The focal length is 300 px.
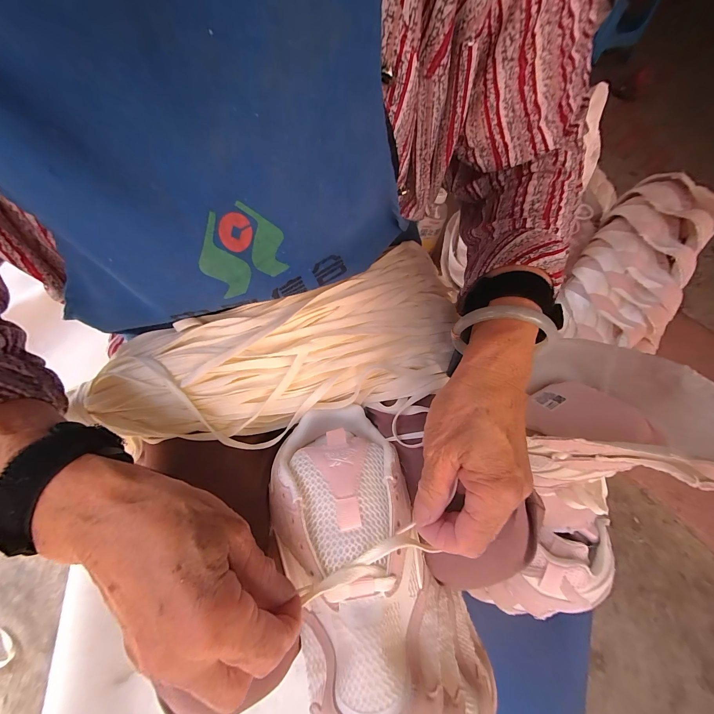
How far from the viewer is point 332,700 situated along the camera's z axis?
17.0cm

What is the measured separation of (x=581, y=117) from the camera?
0.217 meters

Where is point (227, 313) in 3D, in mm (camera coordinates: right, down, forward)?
(-117, -39, 270)

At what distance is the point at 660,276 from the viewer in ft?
1.644

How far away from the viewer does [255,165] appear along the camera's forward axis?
7.26 inches

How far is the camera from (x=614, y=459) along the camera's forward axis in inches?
9.14

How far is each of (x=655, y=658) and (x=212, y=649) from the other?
0.829 meters

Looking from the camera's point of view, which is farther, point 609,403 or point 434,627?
point 609,403

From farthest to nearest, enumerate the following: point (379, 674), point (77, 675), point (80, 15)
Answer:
point (77, 675) → point (379, 674) → point (80, 15)

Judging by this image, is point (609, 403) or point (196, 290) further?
point (609, 403)

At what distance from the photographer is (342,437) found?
247 mm

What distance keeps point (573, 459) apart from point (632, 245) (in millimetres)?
485

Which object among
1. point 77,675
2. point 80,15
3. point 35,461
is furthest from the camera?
point 77,675

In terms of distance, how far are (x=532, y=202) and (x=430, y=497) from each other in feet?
0.728

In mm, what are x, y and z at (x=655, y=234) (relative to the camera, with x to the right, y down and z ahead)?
(492, -202, 495)

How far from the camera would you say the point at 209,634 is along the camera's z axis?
0.425 feet

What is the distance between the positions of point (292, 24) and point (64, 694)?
86.9 cm

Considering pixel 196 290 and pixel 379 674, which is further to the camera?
pixel 196 290

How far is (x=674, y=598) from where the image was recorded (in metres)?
0.576

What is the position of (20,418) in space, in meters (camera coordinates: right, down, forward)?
(-0.174, 0.032, 0.155)

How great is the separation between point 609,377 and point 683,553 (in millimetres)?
600

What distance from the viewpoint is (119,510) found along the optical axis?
14.5 cm

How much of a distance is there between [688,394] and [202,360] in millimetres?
390
